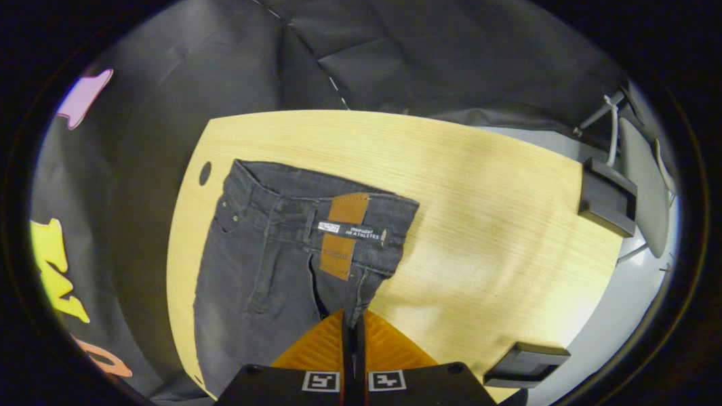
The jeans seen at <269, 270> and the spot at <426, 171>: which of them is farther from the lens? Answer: jeans seen at <269, 270>
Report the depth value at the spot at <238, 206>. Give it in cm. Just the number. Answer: 26.4
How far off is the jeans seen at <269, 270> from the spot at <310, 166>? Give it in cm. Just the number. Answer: 14.1
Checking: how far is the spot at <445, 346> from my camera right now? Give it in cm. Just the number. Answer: 13.6
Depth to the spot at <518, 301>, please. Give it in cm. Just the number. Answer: 12.4
